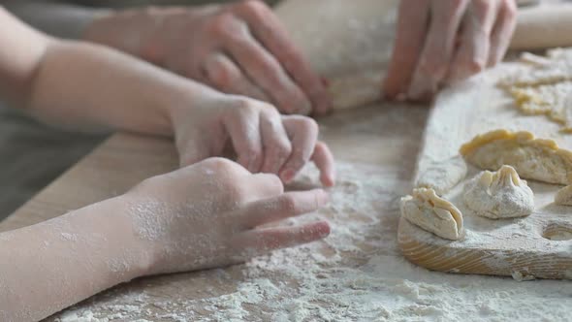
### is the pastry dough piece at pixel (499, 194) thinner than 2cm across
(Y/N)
N

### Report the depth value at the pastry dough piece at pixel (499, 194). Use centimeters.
The camera is 66.5cm from the pastry dough piece at pixel (499, 194).

